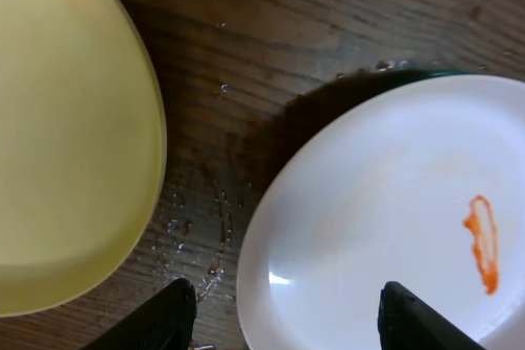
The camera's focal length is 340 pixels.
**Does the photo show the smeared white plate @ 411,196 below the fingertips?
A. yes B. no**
B

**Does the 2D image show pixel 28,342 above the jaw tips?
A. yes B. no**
B

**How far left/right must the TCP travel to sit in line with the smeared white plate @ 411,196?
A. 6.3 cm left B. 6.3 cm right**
B

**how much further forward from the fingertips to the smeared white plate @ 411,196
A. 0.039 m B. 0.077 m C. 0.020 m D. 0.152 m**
B

